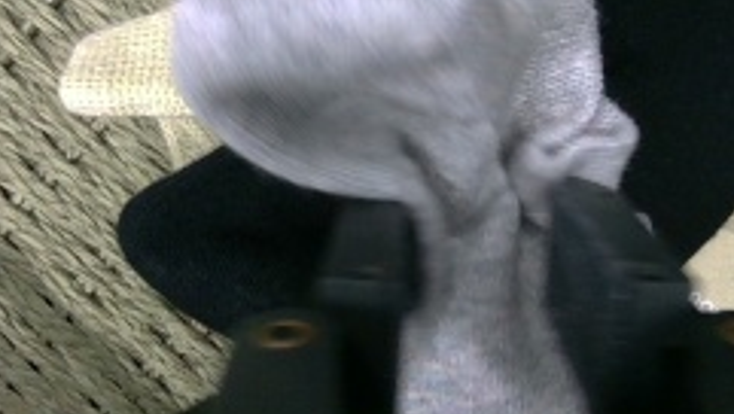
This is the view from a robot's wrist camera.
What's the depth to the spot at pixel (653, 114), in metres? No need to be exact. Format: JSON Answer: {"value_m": 0.12}
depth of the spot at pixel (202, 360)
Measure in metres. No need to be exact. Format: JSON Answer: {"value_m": 0.17}
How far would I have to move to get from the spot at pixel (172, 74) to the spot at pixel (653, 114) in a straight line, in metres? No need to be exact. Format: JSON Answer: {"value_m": 0.09}
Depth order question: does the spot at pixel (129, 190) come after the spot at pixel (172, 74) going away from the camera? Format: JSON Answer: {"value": true}
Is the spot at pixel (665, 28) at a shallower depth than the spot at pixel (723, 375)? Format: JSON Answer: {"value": false}
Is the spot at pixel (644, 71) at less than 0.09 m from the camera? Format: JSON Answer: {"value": false}
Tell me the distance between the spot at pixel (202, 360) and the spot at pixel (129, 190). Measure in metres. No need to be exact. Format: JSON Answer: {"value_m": 0.04}
